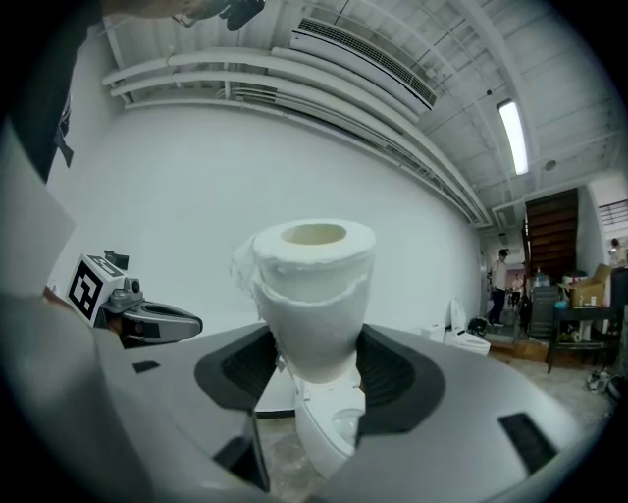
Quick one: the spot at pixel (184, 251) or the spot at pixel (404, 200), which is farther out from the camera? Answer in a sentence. The spot at pixel (404, 200), it's more distant.
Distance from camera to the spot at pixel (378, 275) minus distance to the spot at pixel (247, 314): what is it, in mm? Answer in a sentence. I'd say 414 millimeters.
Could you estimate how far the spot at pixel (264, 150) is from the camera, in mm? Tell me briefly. 1000 millimeters or so.
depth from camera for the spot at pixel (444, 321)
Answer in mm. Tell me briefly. Around 1640 millimeters.
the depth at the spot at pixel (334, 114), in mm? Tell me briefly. Estimated at 1053 millimeters.
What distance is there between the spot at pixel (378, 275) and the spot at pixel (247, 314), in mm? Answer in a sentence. I'd say 1081 millimeters.
